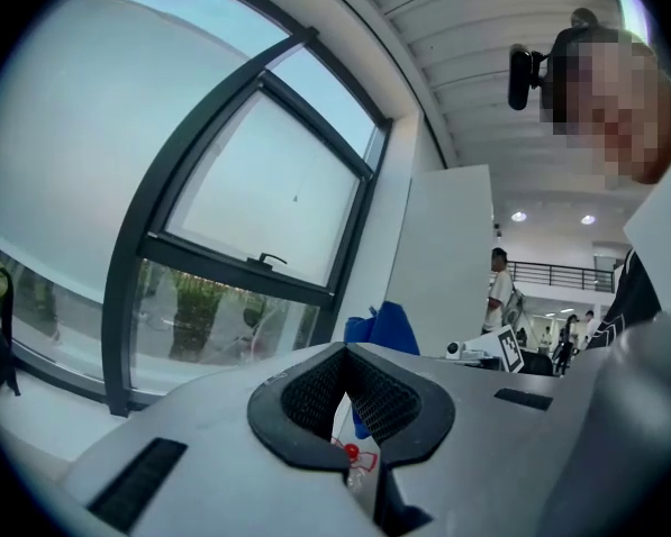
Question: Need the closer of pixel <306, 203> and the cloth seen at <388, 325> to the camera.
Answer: the cloth seen at <388, 325>

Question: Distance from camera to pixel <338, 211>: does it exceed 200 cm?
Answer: no

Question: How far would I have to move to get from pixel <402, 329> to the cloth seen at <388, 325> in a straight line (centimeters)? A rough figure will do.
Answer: 2 cm

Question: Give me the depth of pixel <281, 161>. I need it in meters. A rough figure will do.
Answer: 0.71 m

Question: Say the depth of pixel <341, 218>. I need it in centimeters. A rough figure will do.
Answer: 101 cm

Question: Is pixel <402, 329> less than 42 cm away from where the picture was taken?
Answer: yes

